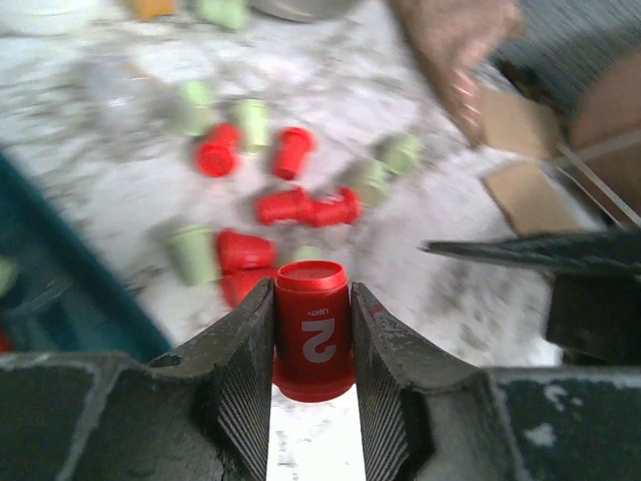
Q: Work out how far the gripper fingertips are from the blue basket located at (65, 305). Reply in plain English.
A: About 20.5 cm straight-line.
Q: Work out how far the gripper fingertips are from the red pod located at (241, 251). Reply in plain English.
A: About 15.7 cm straight-line.
